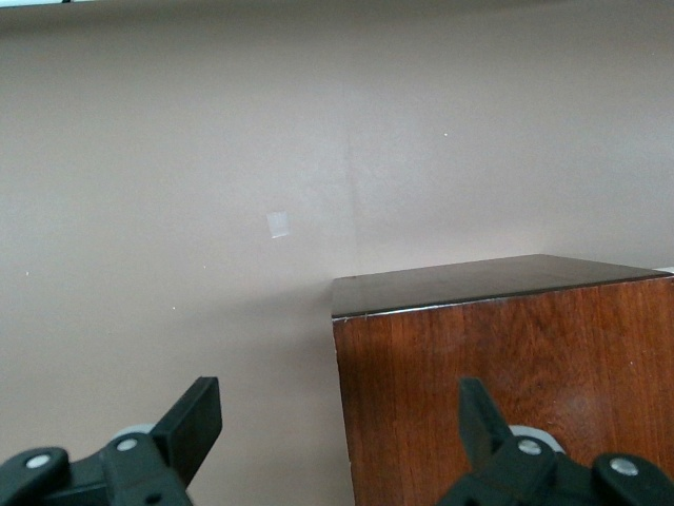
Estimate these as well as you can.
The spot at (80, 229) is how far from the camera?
49.9 centimetres

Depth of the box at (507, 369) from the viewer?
30.1 centimetres

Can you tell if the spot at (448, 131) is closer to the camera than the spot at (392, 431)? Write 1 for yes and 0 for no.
0

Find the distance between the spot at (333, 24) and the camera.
48.5 centimetres

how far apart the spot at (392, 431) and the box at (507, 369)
9.7 centimetres

